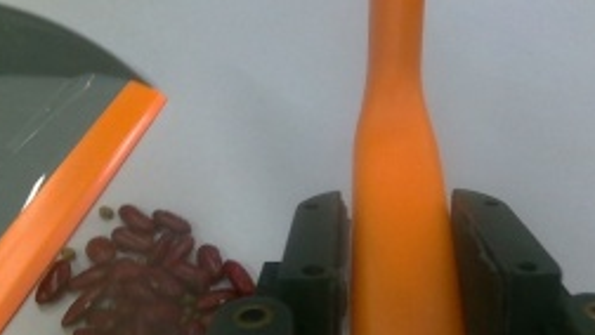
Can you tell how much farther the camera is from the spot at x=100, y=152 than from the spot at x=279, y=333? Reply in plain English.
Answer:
Depth difference is 14.8 centimeters.
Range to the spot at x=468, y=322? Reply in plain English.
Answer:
Approximately 8.1 centimeters.
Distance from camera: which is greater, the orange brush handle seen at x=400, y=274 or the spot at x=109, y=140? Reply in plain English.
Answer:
I think the spot at x=109, y=140.
